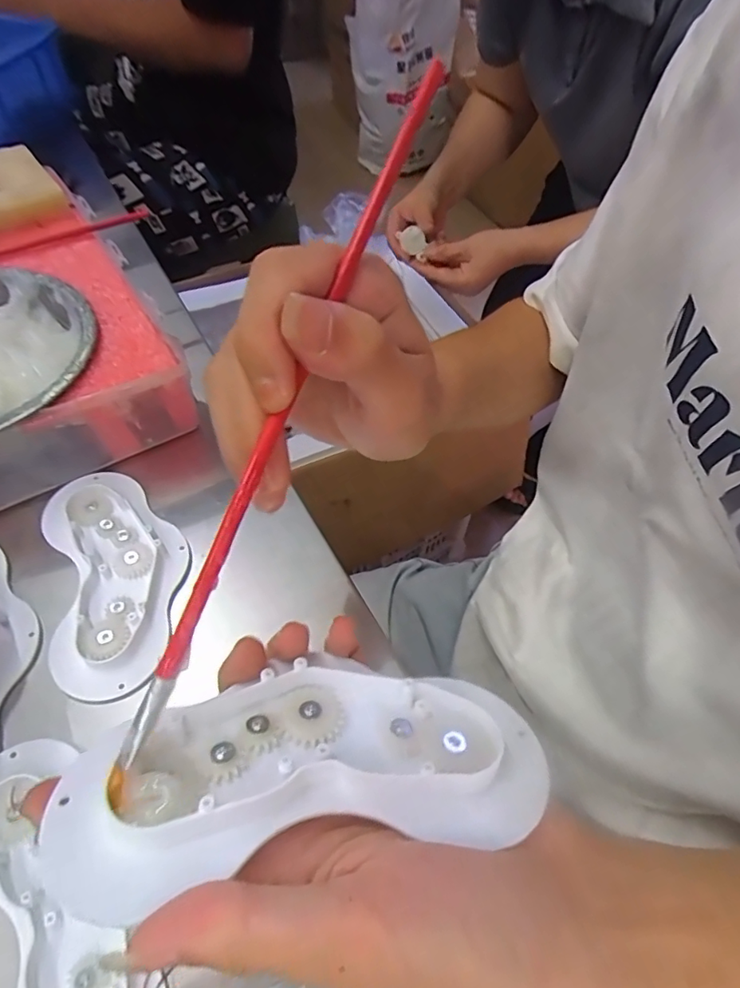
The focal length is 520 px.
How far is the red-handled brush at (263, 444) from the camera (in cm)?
16.1
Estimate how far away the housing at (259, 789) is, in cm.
17.3
